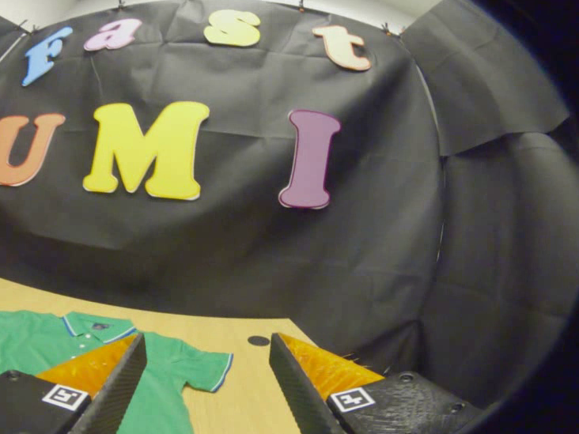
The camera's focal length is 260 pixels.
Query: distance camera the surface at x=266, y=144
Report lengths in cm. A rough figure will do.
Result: 64
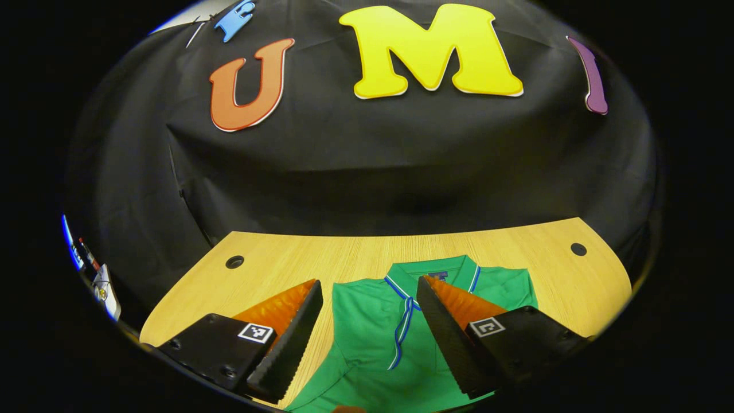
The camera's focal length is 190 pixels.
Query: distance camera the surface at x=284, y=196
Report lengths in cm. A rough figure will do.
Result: 45
